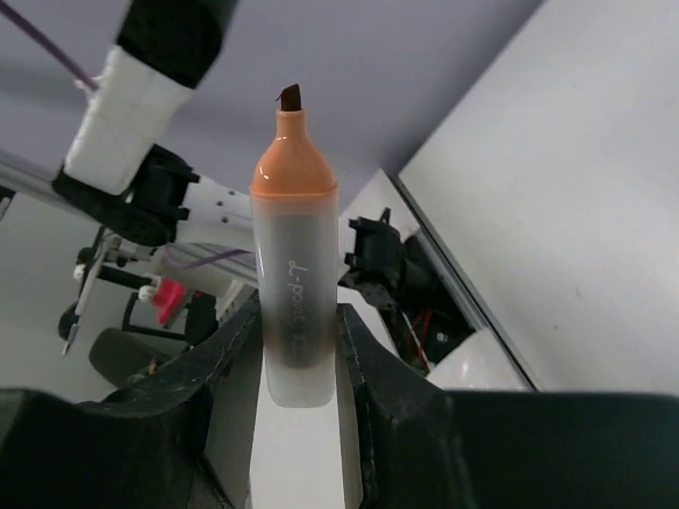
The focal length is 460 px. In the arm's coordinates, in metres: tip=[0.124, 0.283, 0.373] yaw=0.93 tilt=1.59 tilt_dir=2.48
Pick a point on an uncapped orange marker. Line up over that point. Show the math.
Uncapped orange marker: pixel (295, 269)
Where the gripper would land: right of the picture
Error right in the picture ≈ 0.020 m (measured parallel to the ground, though from here the point appears left of the landing spot)
Error up in the picture ≈ -0.002 m
Picture right, in the arm's axes = (cos(yaw), sin(yaw)) = (cos(0.93), sin(0.93)) = (0.598, 0.802)
Picture up, in the arm's axes = (-sin(yaw), cos(yaw)) = (-0.802, 0.598)
Move = error right × picture right + error up × picture up = 0.020 × (0.598, 0.802) + (-0.002) × (-0.802, 0.598) = (0.014, 0.015) m
Target = tip + move = (0.124, 0.283) + (0.014, 0.015) = (0.138, 0.298) m
Length of the move = √(0.014² + 0.015²) = 0.021 m
Lined up before the move (within 0.02 m)? 0.021 ≥ 0.02, so no
